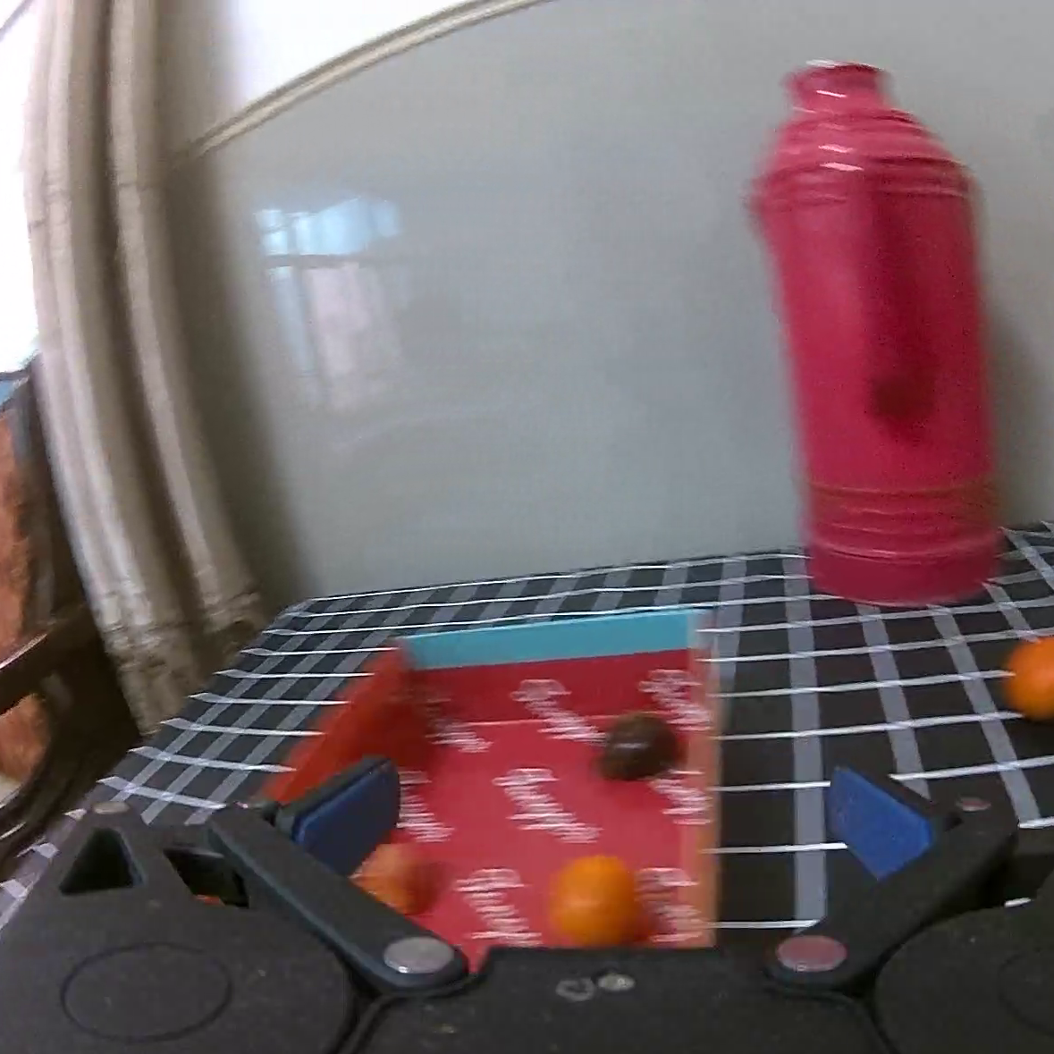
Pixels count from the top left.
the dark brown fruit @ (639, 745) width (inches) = 1.4
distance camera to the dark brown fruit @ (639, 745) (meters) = 0.288
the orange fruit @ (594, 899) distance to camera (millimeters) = 199
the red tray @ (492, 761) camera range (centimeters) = 32.2
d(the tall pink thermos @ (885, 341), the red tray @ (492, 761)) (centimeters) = 29.8
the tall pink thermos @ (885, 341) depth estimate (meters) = 0.311
